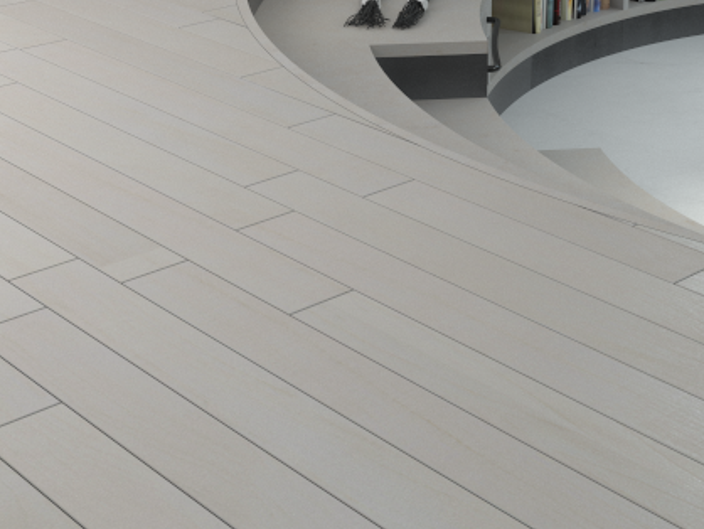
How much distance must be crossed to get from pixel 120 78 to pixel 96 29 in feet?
1.41

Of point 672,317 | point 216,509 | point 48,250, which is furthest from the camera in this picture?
point 48,250

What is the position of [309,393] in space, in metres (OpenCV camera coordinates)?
(-0.06, 0.18, 2.11)

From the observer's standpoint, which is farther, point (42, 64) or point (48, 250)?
point (42, 64)

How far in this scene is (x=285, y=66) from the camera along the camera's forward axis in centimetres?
349

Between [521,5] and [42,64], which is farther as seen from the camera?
[521,5]

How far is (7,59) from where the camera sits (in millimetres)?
3569

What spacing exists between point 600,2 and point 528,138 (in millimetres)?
1109

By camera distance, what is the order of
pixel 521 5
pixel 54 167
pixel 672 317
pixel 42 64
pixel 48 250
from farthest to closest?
pixel 521 5 → pixel 42 64 → pixel 54 167 → pixel 48 250 → pixel 672 317

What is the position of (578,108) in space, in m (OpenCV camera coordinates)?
(0.81, -0.56, 5.29)

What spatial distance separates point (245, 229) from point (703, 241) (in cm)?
79

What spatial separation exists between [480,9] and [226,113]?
5.54ft

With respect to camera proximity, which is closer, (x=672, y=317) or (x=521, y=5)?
(x=672, y=317)

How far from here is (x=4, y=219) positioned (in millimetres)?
2685

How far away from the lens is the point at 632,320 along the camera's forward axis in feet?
7.50

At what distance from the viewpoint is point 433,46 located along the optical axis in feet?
14.0

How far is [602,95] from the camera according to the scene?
542cm

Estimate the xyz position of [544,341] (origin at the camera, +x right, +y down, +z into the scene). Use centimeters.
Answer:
(29, 11, 223)

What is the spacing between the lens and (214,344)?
2244mm

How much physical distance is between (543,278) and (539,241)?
0.15 meters

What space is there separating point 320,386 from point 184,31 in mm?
1858

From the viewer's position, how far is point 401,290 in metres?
2.40

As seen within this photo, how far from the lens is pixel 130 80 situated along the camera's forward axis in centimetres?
341
